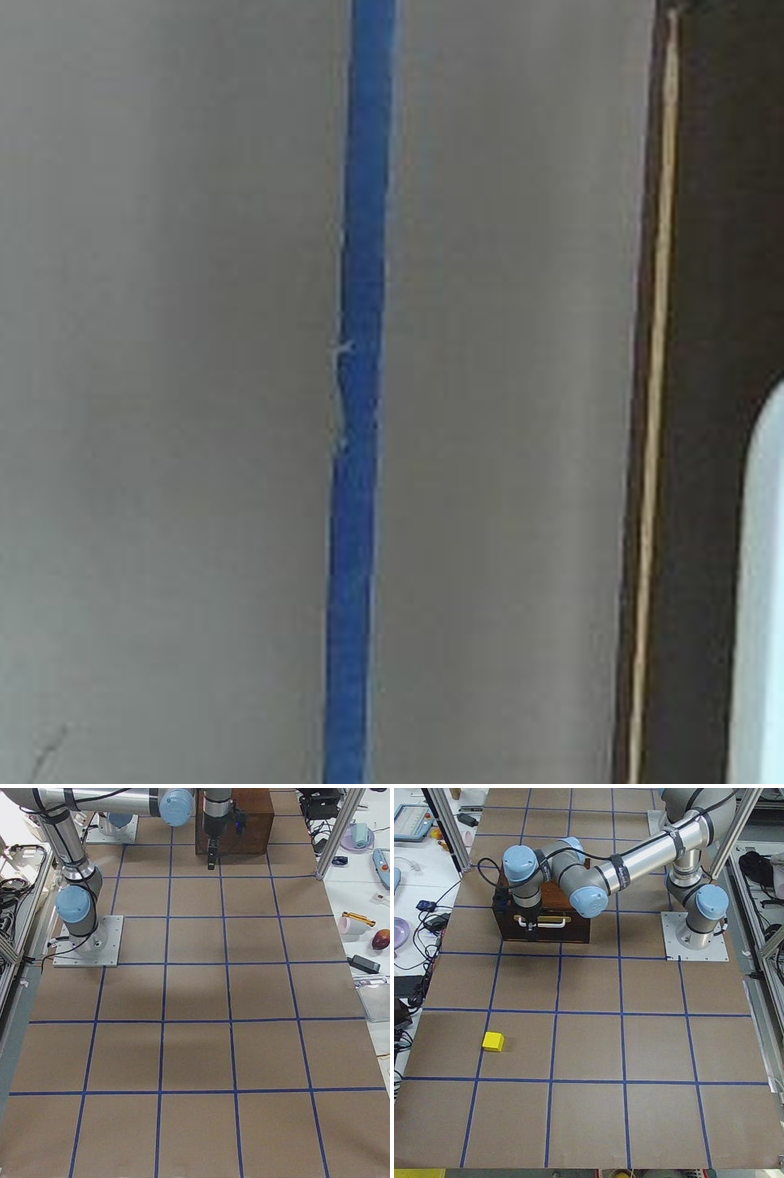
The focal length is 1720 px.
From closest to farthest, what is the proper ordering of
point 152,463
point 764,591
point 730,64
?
point 764,591
point 730,64
point 152,463

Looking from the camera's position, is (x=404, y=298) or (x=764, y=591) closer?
(x=764, y=591)

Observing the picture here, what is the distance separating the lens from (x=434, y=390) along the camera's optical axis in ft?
1.324

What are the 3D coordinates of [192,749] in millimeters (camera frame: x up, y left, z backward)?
(-84, 47, -396)

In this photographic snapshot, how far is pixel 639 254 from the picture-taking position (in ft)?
1.351

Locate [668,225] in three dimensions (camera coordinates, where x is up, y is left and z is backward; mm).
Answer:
(37, -61, -396)

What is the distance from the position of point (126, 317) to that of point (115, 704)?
9.0 cm

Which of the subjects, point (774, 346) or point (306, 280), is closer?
point (774, 346)

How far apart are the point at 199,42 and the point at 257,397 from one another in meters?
0.080

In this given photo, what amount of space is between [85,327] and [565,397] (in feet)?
0.371

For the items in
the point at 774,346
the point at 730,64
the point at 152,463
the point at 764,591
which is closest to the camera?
the point at 764,591

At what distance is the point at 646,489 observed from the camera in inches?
15.79

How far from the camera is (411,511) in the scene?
0.404 m

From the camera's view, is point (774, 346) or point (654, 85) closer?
point (774, 346)

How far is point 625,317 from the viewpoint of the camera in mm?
412

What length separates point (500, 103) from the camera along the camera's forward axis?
15.88 inches

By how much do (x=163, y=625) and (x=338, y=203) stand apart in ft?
0.344

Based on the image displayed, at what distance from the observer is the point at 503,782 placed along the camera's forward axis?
1.349 feet

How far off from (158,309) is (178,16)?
0.212 feet

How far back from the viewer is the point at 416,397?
0.403m

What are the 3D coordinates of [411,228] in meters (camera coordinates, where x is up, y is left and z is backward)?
(0.037, -0.004, -0.401)

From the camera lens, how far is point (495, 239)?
0.405 meters

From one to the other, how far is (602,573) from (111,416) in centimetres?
12.3
